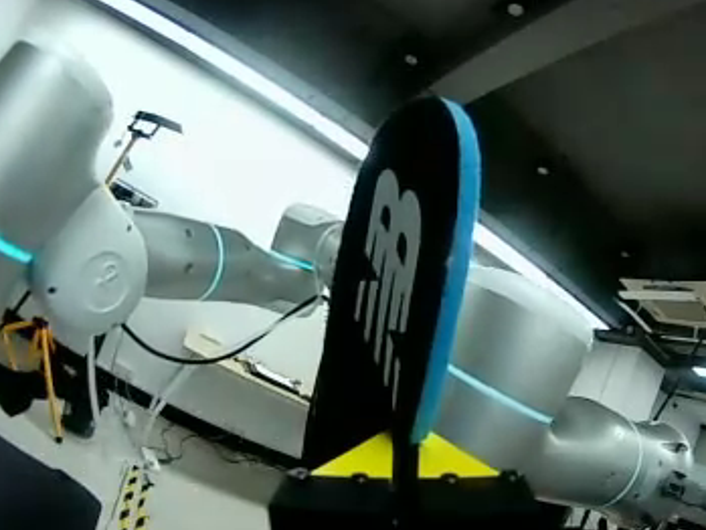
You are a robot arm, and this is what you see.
- the surface at x=201, y=480 observed depth: 7.4 feet.
- farther target (the surface at x=702, y=229, the surface at x=551, y=1): The surface at x=702, y=229.
- the surface at x=609, y=47 z-depth: 6.2 feet.
- d_depth(the surface at x=312, y=130, the surface at x=577, y=437): 9.7 feet.
- the surface at x=528, y=326 z distance from camera: 1.0 feet.
- true distance the surface at x=312, y=130 to the surface at x=609, y=47: 7.4 feet.
